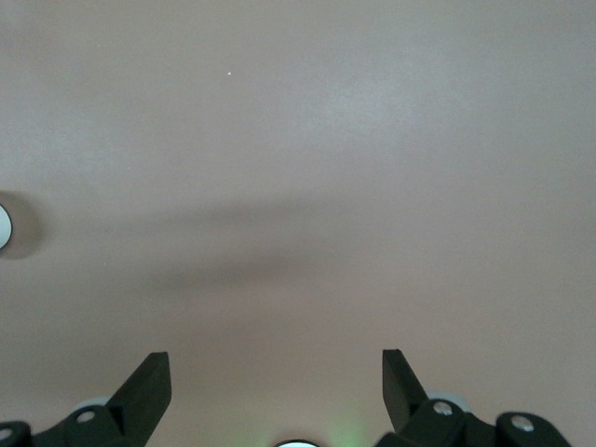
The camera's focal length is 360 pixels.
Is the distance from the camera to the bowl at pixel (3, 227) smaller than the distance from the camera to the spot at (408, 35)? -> No.
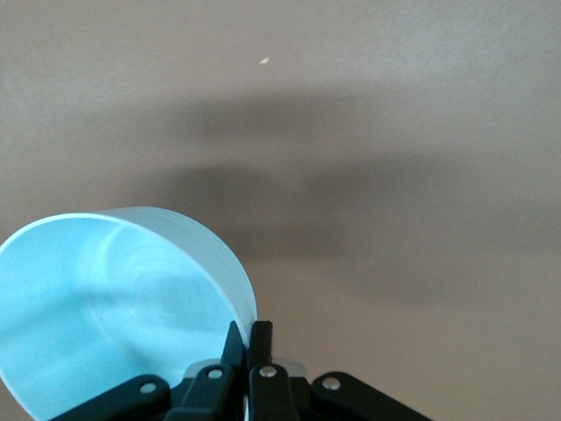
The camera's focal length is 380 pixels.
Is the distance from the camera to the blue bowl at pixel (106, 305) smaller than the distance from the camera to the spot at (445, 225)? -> Yes.
